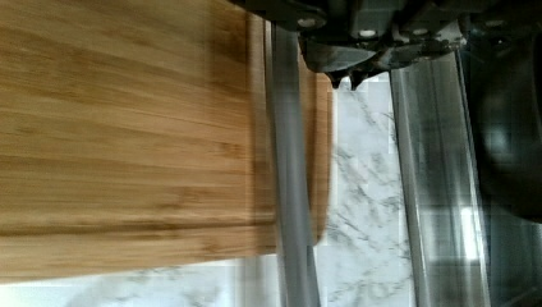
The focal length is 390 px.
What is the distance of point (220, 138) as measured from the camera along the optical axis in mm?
187

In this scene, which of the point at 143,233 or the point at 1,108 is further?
the point at 143,233

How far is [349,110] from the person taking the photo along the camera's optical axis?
298 millimetres

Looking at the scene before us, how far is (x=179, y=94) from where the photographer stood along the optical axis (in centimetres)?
17.6

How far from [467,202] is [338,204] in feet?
0.359

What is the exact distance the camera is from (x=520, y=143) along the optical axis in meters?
0.287

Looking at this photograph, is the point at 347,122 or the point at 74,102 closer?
the point at 74,102

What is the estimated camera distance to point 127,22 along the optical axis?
0.537 feet

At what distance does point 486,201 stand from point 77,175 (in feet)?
1.054

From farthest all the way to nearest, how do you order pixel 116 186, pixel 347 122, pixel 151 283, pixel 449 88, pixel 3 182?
pixel 449 88, pixel 347 122, pixel 151 283, pixel 116 186, pixel 3 182

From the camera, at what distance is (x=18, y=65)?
13.4cm

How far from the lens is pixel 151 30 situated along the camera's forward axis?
171 mm

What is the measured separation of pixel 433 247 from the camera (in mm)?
314

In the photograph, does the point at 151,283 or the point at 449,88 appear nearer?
the point at 151,283

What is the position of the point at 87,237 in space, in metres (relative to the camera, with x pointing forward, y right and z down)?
(0.142, -0.068, 0.032)

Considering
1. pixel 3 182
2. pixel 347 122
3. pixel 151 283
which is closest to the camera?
pixel 3 182

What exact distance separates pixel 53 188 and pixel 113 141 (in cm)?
2.7

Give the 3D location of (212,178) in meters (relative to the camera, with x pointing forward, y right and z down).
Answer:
(0.181, -0.029, 0.013)

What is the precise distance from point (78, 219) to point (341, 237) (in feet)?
0.575

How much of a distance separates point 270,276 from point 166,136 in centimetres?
10.2

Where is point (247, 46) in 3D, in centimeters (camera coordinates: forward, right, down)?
(20.7, -1.6, -5.4)

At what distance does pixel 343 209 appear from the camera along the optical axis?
275mm

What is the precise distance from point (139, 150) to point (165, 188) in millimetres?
19
